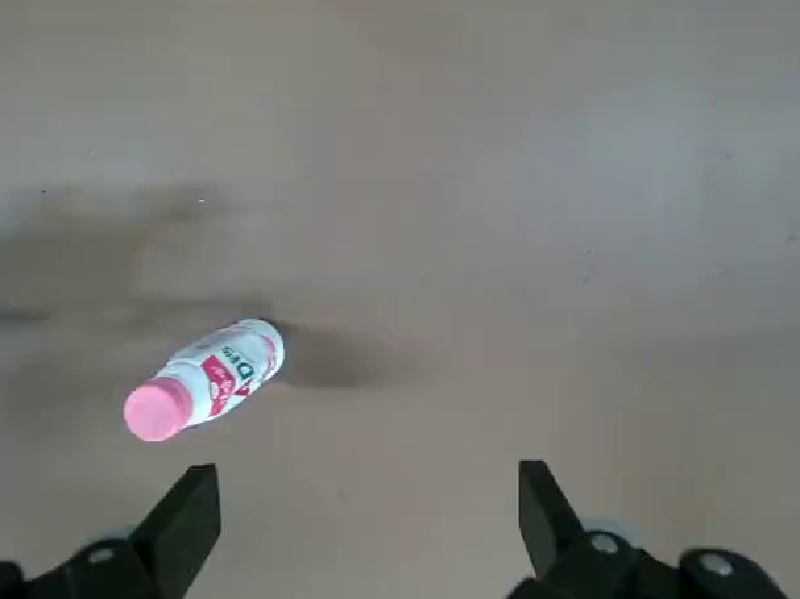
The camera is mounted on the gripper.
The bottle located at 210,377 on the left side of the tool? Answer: yes
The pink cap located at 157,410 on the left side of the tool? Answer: yes
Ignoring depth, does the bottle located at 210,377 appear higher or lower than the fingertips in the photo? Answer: higher
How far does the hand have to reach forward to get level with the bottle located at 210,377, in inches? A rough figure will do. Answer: about 9 in
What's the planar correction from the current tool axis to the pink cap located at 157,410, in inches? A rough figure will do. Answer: left: 6 in, down: 2 in
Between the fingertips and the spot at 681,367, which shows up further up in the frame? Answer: the spot at 681,367
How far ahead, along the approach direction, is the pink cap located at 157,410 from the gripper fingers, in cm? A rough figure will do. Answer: about 18 cm
